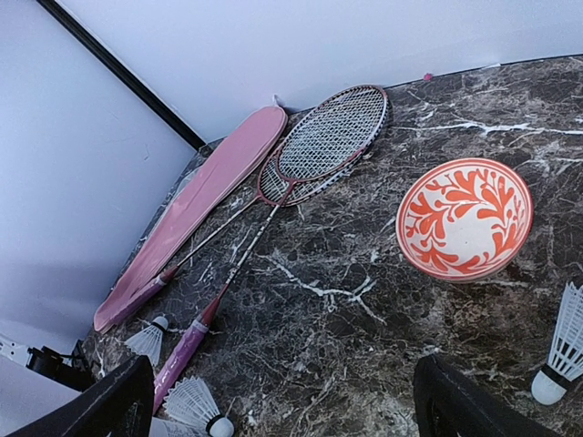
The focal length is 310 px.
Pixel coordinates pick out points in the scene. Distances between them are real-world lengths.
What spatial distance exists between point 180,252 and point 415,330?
0.480m

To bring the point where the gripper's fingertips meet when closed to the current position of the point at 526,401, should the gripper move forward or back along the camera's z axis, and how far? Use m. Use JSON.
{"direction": "forward", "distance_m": 0.054}

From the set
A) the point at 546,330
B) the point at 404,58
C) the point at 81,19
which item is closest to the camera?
the point at 546,330

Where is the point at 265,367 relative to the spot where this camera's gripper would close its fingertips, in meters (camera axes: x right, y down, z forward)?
(-0.019, 0.110, 0.222)

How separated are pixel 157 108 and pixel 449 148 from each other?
85.3 cm

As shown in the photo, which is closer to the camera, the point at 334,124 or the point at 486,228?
the point at 486,228

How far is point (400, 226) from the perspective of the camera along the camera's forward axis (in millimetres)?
249

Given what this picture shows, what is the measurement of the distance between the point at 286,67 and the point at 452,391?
2.103 feet

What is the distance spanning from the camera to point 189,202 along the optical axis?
708 mm

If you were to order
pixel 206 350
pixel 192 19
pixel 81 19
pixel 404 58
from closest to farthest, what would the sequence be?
1. pixel 206 350
2. pixel 404 58
3. pixel 192 19
4. pixel 81 19

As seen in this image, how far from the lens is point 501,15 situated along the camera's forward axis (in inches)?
12.05

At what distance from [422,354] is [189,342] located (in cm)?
29.9

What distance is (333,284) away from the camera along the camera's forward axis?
1.078ft

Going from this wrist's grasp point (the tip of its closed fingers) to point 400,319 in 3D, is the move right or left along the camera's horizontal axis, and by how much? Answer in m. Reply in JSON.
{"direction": "right", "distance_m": 0.105}

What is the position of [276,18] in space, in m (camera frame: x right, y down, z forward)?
(-0.012, -0.372, 0.498)

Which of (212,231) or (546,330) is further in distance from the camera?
(212,231)

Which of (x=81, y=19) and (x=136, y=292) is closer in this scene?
(x=136, y=292)

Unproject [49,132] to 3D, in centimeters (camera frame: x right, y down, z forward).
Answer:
(-64.4, -23.9, 67.4)

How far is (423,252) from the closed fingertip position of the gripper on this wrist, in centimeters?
19.6

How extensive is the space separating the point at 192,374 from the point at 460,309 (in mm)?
337

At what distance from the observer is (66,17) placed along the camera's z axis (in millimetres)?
644

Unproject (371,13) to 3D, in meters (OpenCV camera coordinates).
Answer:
(0.143, -0.333, 0.416)

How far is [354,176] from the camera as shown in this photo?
41.3cm

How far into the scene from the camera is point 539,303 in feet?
0.594

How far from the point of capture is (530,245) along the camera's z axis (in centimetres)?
21.1

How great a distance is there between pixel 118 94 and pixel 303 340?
88.6 centimetres

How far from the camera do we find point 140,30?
643 mm
